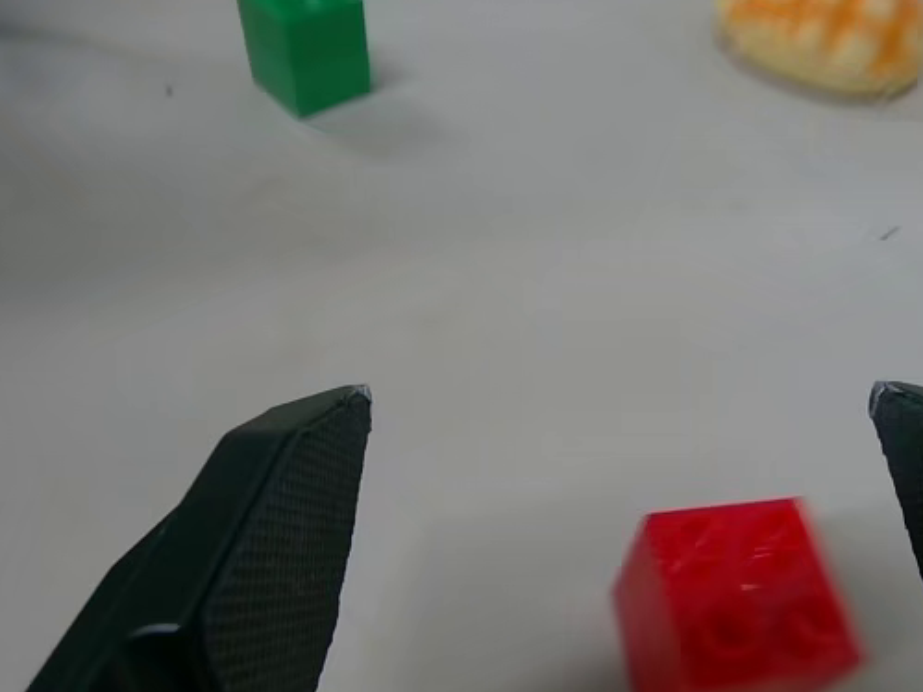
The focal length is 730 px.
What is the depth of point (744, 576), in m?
0.12
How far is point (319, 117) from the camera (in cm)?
25.0
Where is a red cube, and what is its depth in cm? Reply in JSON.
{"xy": [737, 633], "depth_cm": 11.4}
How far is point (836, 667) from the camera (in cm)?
11.4
